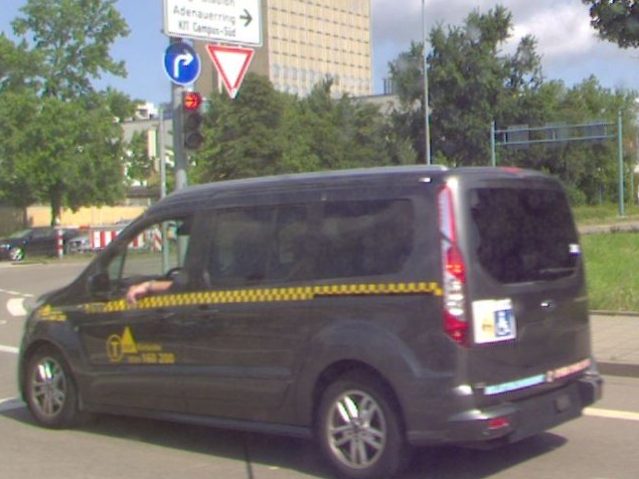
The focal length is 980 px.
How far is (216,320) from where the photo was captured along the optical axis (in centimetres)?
644

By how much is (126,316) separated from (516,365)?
9.50 feet

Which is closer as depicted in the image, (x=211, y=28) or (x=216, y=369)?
(x=216, y=369)

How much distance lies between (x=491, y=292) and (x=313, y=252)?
121 cm

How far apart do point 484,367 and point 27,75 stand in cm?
5722

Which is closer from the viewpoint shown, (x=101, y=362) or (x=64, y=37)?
(x=101, y=362)

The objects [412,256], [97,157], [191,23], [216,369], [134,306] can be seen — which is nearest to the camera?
[412,256]

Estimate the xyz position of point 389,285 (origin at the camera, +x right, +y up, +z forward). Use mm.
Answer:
(402, -251, 5499)

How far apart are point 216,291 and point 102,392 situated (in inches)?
58.4

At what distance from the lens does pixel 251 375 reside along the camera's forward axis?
625cm

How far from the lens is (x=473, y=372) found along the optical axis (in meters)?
5.36

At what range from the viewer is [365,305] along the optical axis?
5.62m

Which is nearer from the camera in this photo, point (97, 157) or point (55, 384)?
point (55, 384)

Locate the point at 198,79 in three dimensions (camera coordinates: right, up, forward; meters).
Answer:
(-1.71, 2.27, 14.75)

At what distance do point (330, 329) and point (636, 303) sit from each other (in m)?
7.63

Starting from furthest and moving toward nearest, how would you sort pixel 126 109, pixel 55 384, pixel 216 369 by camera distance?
pixel 126 109
pixel 55 384
pixel 216 369

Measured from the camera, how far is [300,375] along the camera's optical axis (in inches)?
235

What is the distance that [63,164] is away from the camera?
5562 cm

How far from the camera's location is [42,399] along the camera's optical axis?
7.94 m

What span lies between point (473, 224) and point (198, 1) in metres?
9.87

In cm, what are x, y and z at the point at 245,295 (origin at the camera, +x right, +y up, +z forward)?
(-44, -34, 633)

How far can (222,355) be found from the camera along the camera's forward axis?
6.43 metres

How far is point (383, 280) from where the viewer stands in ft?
18.4
